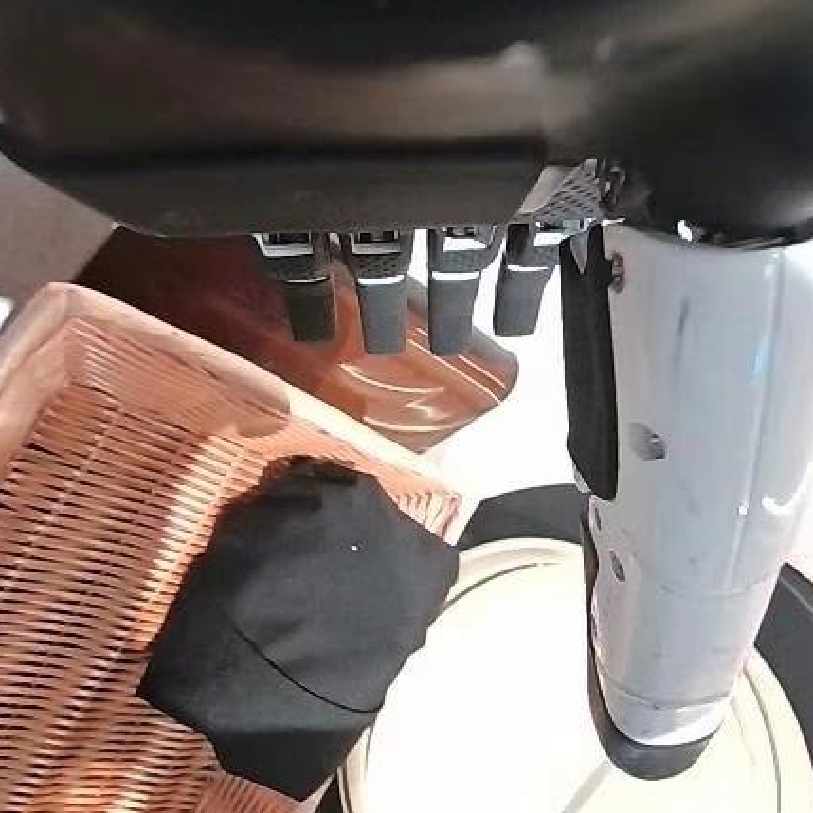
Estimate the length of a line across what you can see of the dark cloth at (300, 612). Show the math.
Physical size ≈ 12.7 cm
Edges: (214, 747), (379, 489)
Apparent size = √((379 - 214)² + (747 - 489)²) = 306 px
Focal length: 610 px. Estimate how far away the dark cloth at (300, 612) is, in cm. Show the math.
Depth = focal length × physical size / apparent size = 610 × 12.7 / 306 = 25.3 cm
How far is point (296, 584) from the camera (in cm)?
26.2
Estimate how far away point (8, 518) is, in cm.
24.6
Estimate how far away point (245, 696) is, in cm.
25.8
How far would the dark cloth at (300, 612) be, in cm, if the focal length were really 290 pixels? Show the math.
Depth = focal length × physical size / apparent size = 290 × 12.7 / 306 = 12.0 cm
